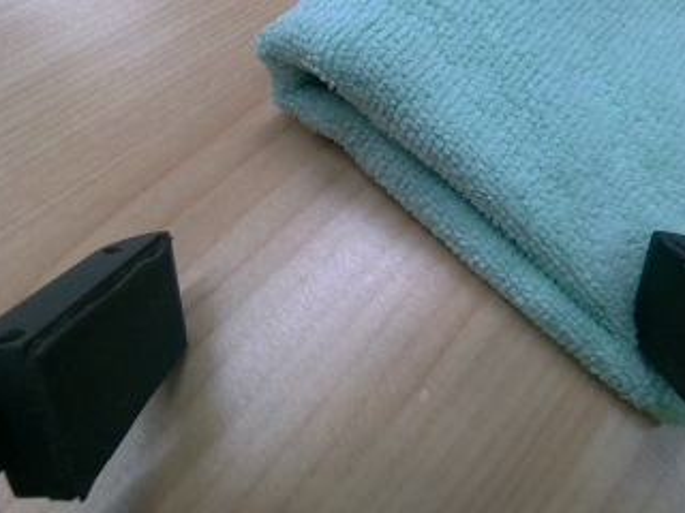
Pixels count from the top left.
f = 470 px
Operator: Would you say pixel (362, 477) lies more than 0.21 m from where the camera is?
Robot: Nope.
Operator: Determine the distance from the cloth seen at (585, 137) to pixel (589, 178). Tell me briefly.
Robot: Roughly 0.009 m in a straight line.
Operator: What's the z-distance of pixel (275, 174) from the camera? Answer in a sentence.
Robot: The depth is 0.114 m.
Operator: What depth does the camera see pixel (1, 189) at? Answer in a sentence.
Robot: That's 0.114 m.
